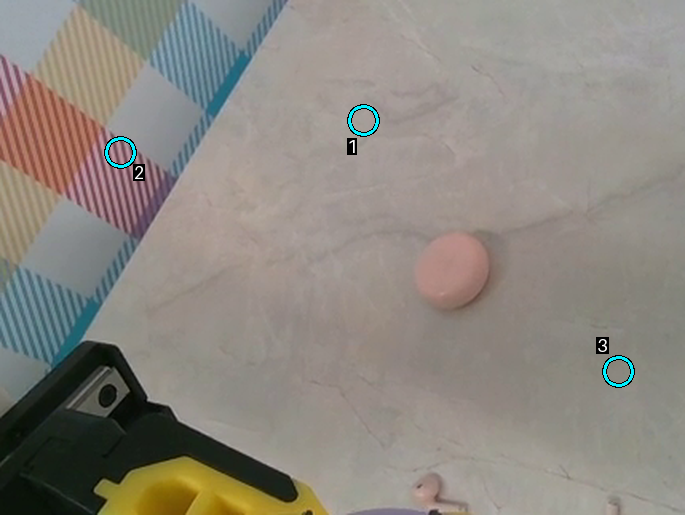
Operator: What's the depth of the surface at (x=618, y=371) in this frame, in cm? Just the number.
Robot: 30.7
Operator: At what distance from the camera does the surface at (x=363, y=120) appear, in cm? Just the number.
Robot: 54.2
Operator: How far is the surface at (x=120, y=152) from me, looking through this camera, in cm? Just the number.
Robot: 72.0
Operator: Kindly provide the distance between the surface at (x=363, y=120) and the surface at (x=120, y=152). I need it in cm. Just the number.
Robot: 32.0
